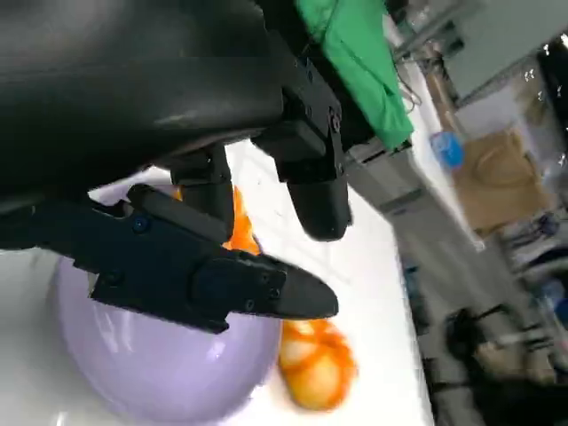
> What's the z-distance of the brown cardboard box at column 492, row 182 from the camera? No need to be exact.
1096 mm
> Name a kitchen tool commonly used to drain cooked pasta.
A colander
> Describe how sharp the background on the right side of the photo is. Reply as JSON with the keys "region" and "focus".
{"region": "right background", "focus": "blurry"}
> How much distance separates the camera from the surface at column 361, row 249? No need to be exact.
600 mm
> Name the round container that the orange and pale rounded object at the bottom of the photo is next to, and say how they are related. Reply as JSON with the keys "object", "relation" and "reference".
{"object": "orange and pale rounded object", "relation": "next to", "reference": "purple bowl"}
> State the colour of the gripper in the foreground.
Black
